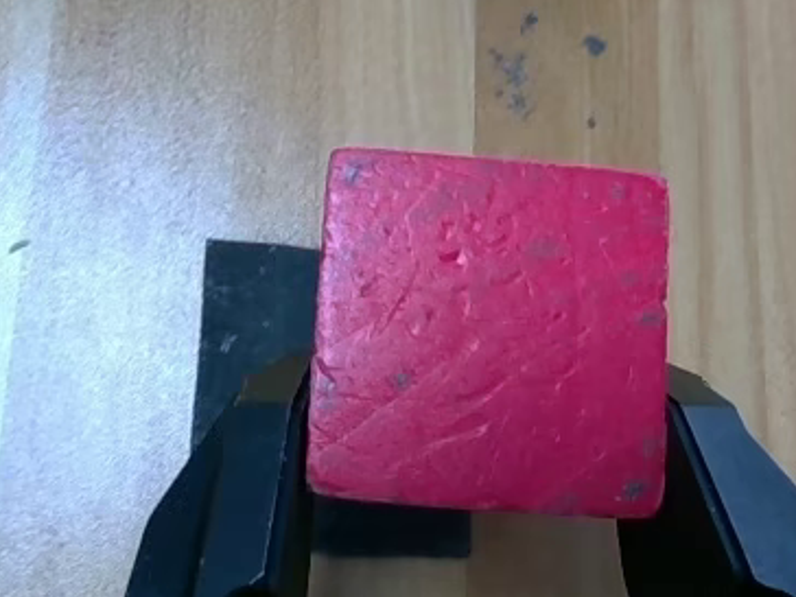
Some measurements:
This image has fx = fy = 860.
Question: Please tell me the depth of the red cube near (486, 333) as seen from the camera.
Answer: roughly 0.100 metres

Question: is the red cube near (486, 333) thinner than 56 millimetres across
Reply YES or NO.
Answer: YES

